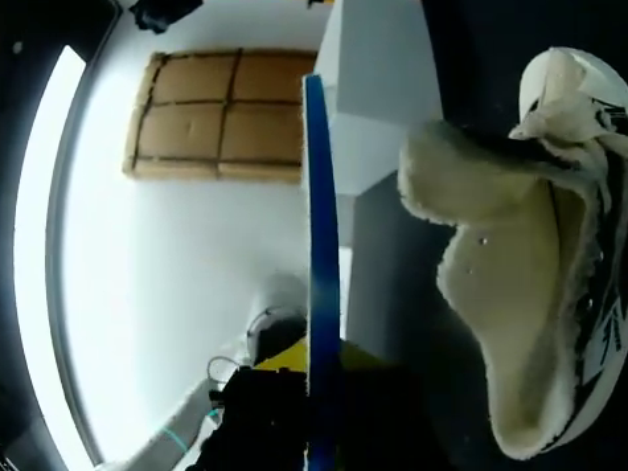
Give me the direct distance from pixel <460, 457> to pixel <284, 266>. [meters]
roughly 1.326 meters

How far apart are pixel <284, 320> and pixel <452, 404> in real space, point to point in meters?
roughly 0.205 meters

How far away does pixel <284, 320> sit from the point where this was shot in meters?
roughly 0.271 meters

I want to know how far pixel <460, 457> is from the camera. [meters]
roughly 0.192 meters

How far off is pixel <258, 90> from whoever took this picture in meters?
roughly 1.366 meters

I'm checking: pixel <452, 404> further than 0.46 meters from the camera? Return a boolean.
false

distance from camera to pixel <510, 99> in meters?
roughly 0.187 meters

